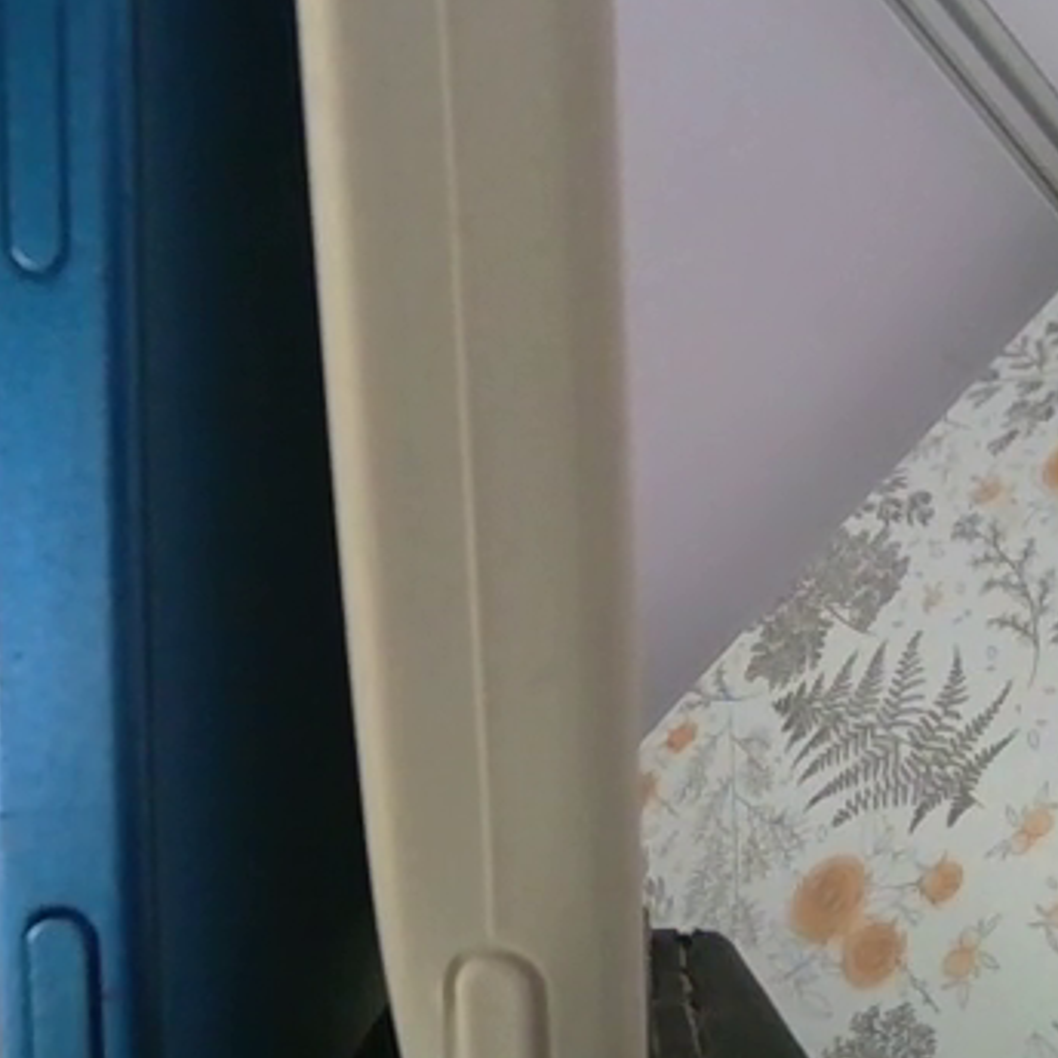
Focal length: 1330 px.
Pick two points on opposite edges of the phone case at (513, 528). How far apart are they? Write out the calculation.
Real size ≈ 1.1 cm
Endpoints: (344, 535), (626, 524)
Size in pixels = √((626 − 344)² + (535 − 524)²) = 282 px
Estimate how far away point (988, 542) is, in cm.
63.2
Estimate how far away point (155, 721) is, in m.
0.062
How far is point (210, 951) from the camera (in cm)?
6.6
